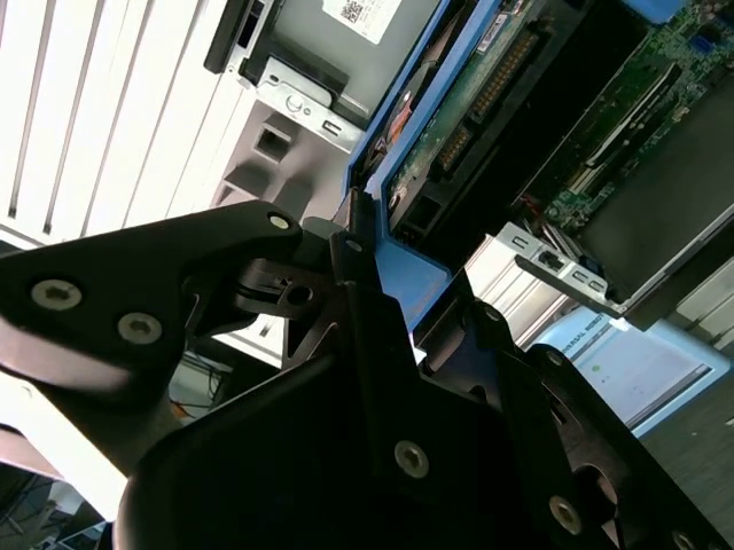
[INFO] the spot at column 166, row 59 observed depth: 0.42 metres.
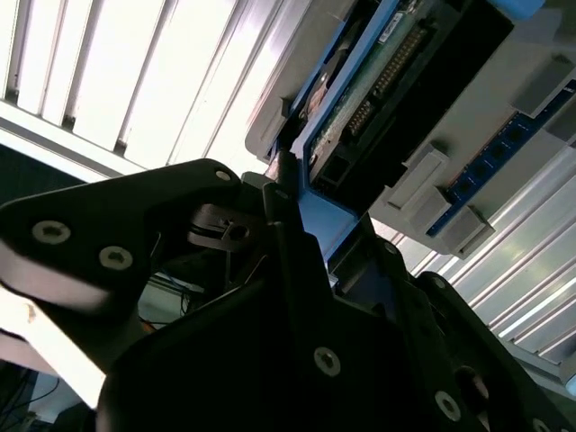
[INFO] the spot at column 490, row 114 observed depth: 0.25 metres.
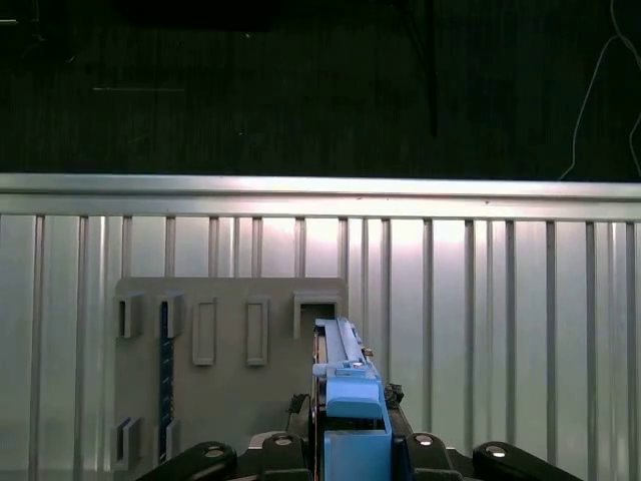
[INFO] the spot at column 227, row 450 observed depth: 0.10 metres.
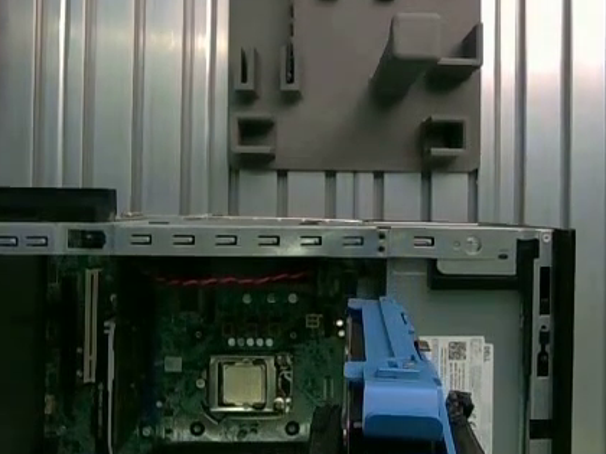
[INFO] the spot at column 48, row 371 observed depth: 0.47 metres.
